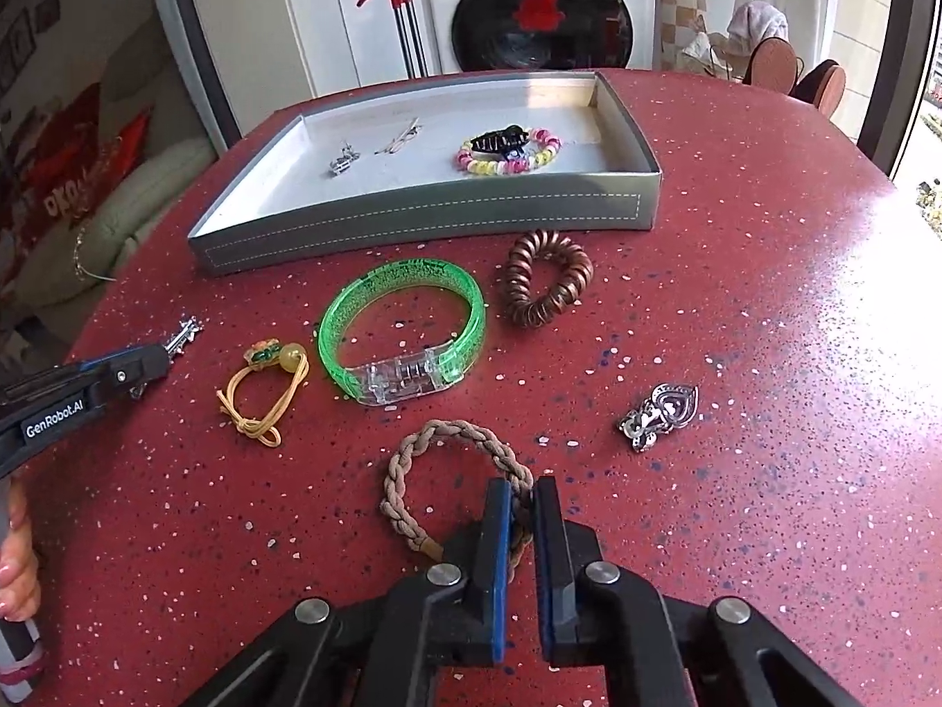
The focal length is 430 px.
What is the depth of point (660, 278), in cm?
19.6
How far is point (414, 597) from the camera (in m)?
0.066
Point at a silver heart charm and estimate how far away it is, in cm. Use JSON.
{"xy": [659, 416], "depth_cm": 14.9}
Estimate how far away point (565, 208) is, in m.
0.208
